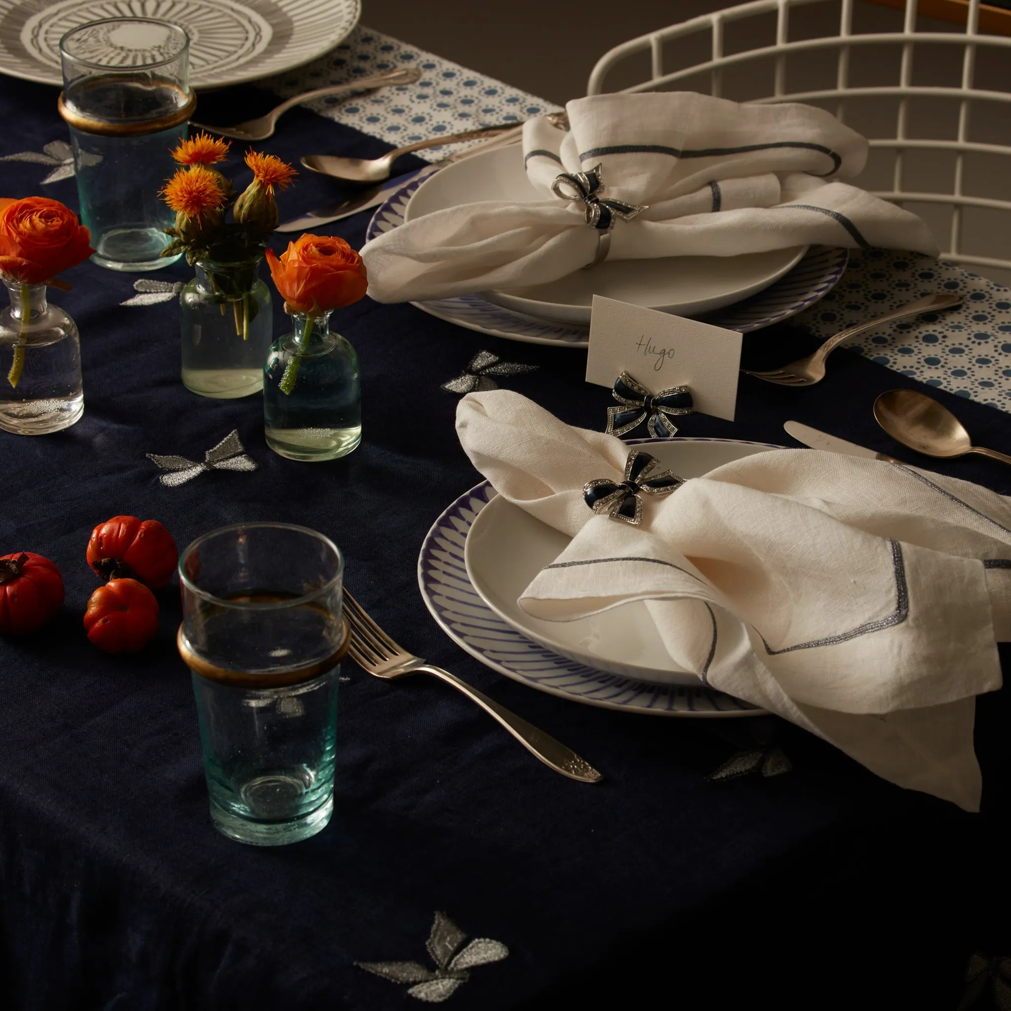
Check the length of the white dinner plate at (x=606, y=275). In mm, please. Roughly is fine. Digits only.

204

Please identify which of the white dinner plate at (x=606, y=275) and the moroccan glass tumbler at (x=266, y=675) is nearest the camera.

moroccan glass tumbler

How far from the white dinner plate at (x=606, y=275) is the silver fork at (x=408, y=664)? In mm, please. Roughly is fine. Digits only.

334

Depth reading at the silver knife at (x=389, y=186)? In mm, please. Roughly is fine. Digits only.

1221

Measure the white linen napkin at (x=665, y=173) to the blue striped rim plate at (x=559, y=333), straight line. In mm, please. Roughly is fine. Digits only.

124

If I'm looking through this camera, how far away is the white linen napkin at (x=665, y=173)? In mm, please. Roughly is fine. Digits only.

1112

